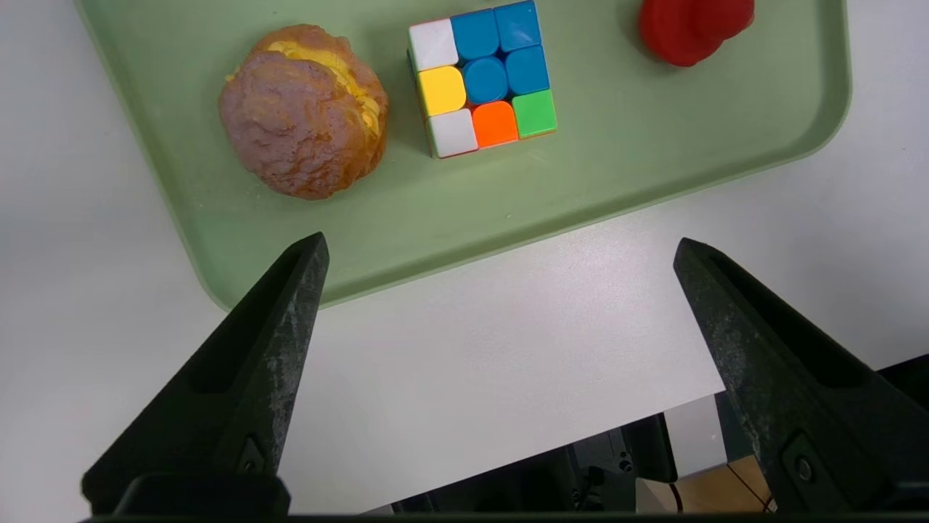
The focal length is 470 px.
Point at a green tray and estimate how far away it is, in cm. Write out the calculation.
Position in the image: (669, 129)
Endpoints: (145, 154), (808, 154)
Size in the image = 808 - 145 = 663 px
Physical size ≈ 37.2 cm
Distance from the camera = focal length * physical size / size in the image = 470 * 37.2 / 663 = 26.4 cm
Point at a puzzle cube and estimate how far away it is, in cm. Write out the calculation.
Position in the image: (479, 70)
Endpoints: (418, 93), (546, 65)
Size in the image = sqrt((546 - 418)^2 + (93 - 65)^2) = 131 px
Physical size ≈ 5.7 cm
Distance from the camera = focal length * physical size / size in the image = 470 * 5.7 / 131 = 20.5 cm
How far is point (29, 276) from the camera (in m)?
0.245
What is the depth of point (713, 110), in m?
0.273
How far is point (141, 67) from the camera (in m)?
0.231
